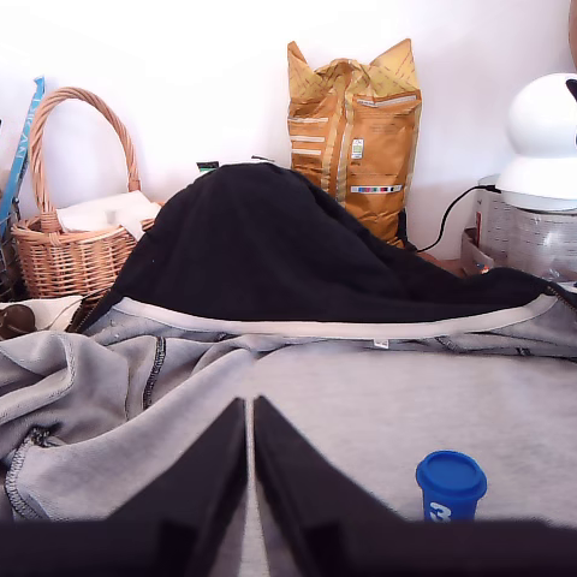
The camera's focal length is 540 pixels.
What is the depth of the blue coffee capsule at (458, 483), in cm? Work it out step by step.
Physical size: about 3.6 cm
Edges: (420, 488), (487, 481)
Apparent size = sqrt((487 - 420)^2 + (488 - 481)^2) = 67 px
Depth = focal length * physical size / apparent size = 540 * 3.6 / 67 = 29.0 cm
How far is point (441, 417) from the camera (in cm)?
41.0
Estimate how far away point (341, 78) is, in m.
0.619
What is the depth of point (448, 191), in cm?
73.2
